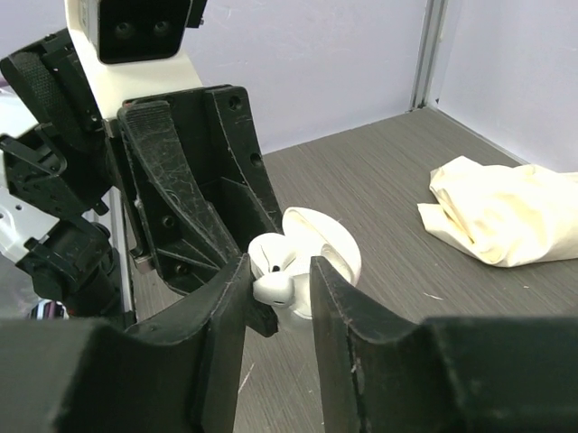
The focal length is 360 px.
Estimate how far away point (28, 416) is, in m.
0.030
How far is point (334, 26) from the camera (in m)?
0.684
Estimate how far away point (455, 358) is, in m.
0.034
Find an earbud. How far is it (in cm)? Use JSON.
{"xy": [274, 289], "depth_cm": 14.4}
